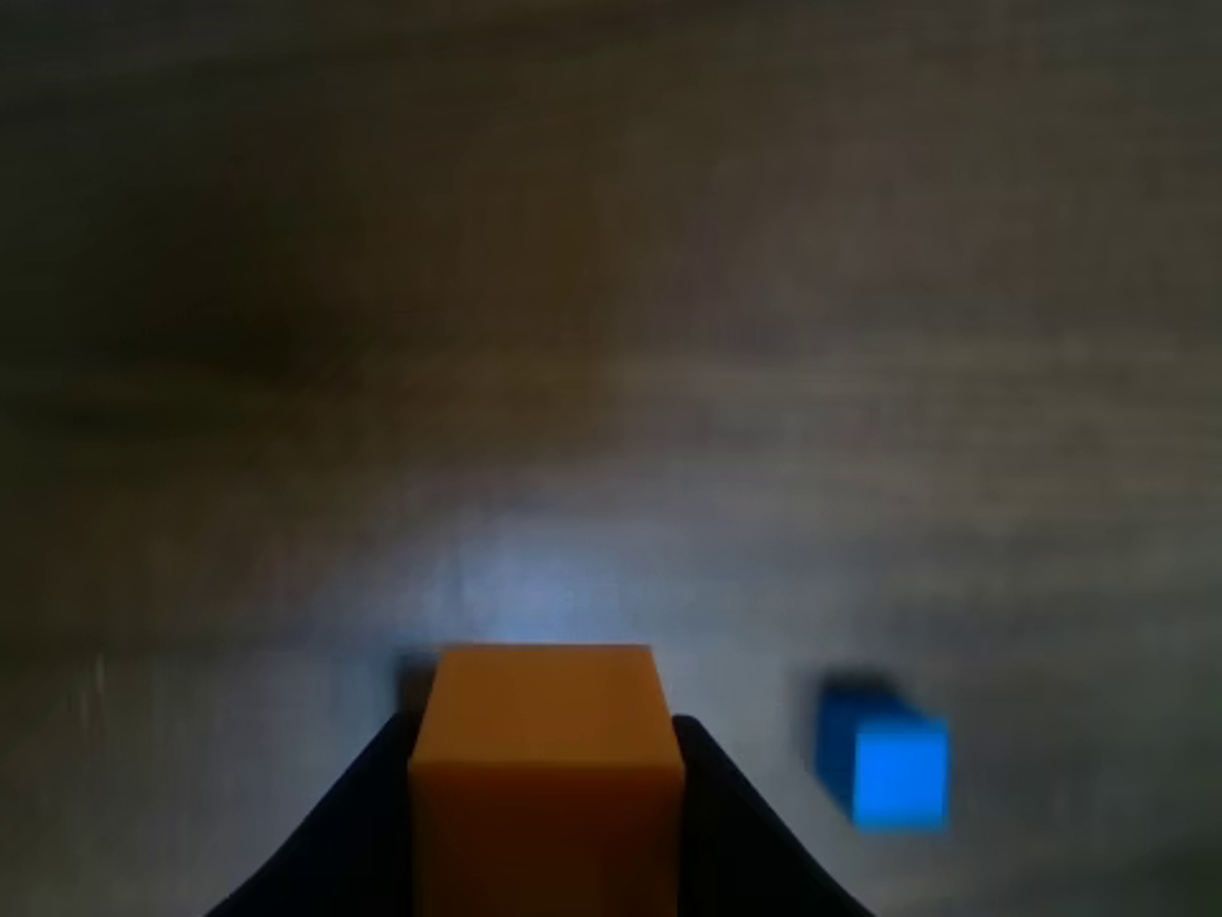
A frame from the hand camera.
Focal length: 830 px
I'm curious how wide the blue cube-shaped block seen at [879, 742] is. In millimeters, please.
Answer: around 35 mm
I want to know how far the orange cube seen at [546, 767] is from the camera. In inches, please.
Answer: around 3.2 in
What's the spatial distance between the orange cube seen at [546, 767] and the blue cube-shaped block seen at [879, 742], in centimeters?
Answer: around 17.3 cm
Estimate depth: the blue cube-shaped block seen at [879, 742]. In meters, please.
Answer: around 0.220 m
